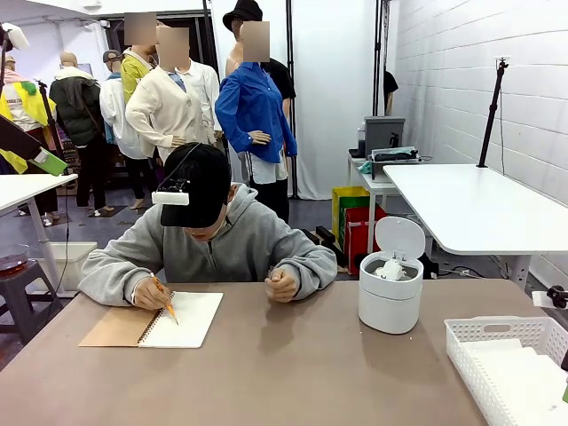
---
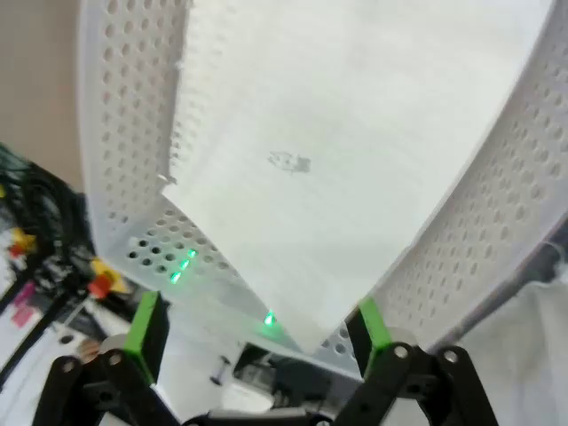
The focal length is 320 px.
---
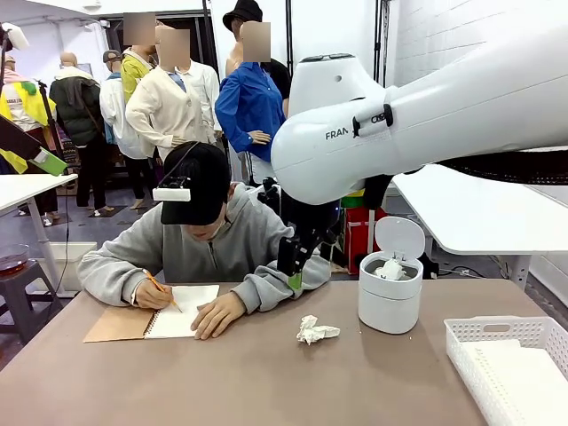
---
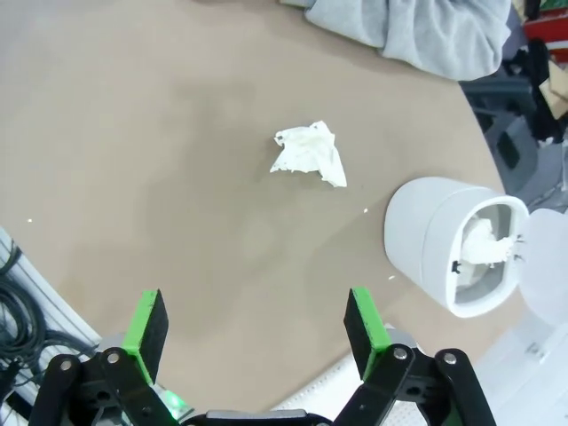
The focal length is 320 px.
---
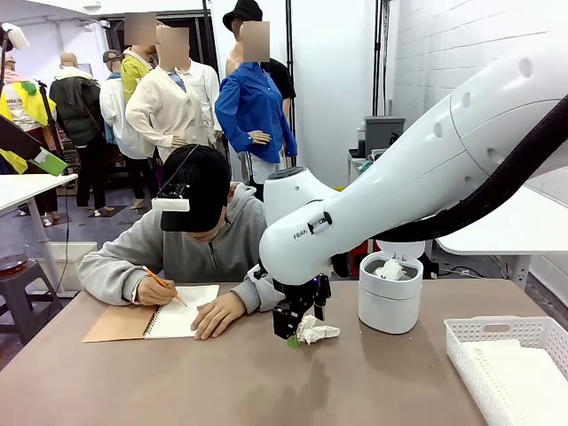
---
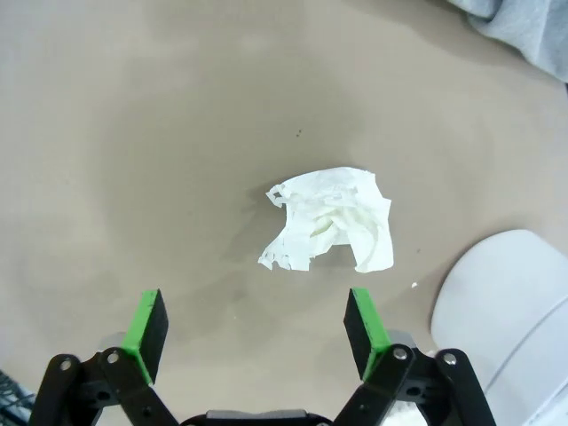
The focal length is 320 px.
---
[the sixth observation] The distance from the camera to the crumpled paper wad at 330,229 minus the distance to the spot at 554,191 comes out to -0.05m.
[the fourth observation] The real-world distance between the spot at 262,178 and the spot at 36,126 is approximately 0.28m.
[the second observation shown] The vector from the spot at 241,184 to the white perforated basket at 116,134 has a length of 0.09m.
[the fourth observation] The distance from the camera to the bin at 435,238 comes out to 0.30m.
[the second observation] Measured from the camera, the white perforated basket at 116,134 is 0.16m away.
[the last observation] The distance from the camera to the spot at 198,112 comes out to 0.16m.
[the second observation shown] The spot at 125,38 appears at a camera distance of 0.13m.
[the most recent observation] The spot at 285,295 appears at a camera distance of 0.22m.
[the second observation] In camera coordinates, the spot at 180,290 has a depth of 0.20m.
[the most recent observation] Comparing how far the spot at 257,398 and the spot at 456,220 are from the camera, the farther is the spot at 257,398.
